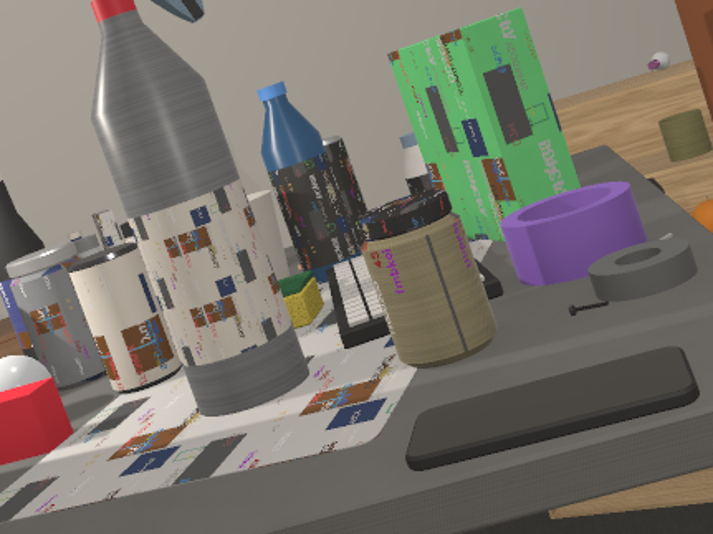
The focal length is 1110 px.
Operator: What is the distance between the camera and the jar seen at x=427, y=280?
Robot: 726 mm.
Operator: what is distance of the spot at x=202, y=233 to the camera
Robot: 776 mm.
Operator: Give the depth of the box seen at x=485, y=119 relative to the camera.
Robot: 1003 mm.
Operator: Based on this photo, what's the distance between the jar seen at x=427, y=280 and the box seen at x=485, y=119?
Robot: 319 mm.
